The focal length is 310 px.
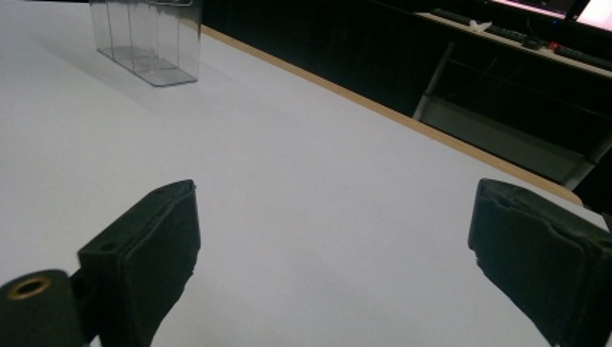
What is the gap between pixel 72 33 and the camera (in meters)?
0.408

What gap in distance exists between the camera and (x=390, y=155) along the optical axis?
0.346m

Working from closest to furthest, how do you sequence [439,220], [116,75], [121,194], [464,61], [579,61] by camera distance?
[121,194], [439,220], [116,75], [579,61], [464,61]

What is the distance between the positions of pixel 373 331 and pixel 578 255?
5.16 inches

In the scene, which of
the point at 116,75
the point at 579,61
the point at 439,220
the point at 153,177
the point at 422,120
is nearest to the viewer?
the point at 153,177

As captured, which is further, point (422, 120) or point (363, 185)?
point (422, 120)

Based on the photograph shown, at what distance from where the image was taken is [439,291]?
20.4 centimetres

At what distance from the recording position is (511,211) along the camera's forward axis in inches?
3.01

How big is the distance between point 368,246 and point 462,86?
1590 mm

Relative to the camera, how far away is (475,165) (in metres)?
0.376

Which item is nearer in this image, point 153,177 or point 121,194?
point 121,194

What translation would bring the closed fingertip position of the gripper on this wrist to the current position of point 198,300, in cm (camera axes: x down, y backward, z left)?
(5.9, -4.9, 6.4)

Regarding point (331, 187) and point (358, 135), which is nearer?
point (331, 187)

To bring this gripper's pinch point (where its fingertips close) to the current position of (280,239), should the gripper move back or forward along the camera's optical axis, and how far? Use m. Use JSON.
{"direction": "forward", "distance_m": 0.097}

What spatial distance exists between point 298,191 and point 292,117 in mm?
135

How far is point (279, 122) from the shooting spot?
1.140 feet

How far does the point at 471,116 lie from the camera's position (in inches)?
62.65

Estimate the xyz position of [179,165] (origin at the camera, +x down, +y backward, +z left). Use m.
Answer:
(-0.006, -0.246, 0.099)

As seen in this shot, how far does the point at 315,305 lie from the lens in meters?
0.175

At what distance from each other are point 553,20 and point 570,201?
1289 millimetres

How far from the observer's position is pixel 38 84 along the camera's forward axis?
0.291 metres

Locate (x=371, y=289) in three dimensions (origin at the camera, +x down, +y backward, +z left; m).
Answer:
(0.072, -0.192, -0.041)

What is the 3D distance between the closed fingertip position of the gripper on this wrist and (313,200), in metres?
0.139

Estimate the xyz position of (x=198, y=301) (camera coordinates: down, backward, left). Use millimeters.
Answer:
(66, -160, 55)

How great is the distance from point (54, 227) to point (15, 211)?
0.082 feet

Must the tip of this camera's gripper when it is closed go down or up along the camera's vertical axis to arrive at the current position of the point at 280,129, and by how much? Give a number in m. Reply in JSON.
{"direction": "up", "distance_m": 0.053}
